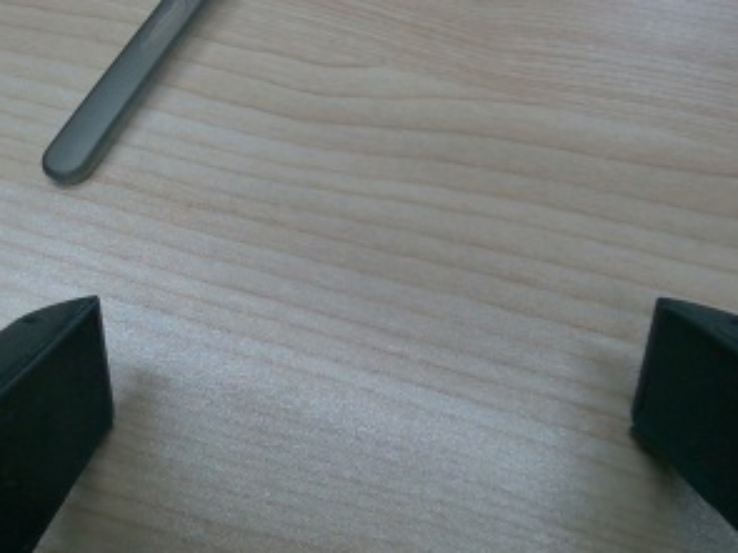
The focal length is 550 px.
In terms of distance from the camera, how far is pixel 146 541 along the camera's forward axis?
0.284 ft

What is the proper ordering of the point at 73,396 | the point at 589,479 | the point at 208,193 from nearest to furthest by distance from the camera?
the point at 73,396
the point at 589,479
the point at 208,193

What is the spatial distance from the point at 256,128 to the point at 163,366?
0.060 metres

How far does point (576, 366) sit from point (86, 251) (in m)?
0.101

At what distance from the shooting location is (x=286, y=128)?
0.417 ft

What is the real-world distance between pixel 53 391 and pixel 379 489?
0.179 ft

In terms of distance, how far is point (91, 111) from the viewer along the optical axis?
0.119 meters

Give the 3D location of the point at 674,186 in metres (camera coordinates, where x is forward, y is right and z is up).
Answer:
(0.126, 0.067, 0.020)

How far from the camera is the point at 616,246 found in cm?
11.8

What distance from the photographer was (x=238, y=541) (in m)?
0.088

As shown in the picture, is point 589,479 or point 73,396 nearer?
point 73,396

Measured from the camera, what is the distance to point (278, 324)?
0.345 ft

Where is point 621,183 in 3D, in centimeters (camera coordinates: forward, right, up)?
(12.5, 5.6, 2.1)

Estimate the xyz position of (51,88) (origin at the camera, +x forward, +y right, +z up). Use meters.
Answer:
(0.128, -0.079, 0.047)

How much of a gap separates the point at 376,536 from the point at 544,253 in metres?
0.065

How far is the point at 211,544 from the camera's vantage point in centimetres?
8.7

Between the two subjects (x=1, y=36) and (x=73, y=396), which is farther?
(x=1, y=36)

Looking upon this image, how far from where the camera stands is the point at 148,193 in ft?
0.382

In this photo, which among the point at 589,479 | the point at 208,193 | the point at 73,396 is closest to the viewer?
the point at 73,396

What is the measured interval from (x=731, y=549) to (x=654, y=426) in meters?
0.025

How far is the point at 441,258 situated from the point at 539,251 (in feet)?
0.067

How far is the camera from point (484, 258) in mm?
115
